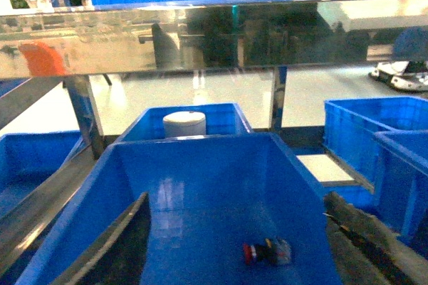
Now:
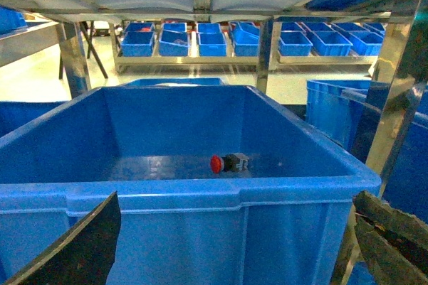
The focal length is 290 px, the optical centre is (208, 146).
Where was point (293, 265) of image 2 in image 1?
out of view
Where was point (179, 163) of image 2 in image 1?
[202, 218]
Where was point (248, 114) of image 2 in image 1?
[274, 168]
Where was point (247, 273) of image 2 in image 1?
out of view
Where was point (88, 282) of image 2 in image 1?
on the gripper
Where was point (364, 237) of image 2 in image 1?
on the gripper
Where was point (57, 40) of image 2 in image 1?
[62, 79]
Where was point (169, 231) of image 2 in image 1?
out of view
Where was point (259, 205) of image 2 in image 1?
out of view
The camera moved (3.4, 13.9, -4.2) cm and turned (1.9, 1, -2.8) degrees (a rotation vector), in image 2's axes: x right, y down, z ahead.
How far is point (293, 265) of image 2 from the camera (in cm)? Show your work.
Same point in image 1: out of view, so can't triangulate
Estimated depth ≈ 25.2 cm
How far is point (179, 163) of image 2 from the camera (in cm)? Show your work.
Same point in image 1: (202, 218)
Lens distortion: small
Without the rotation = (202, 218) rotated by (-1.9, -1, 2.8) degrees = (193, 228)
Parallax in y = 228 - 163 = 65 px
Pixels from centre = 228 - 146 = 82 px
Depth = (focal length × move down - pixels from centre × move ahead) / parallax = (290 × 13.9 - 82 × (-4.2)) / 65 = (4031 - (-344.4)) / 65 = 4375.4 / 65 = 67.3 cm
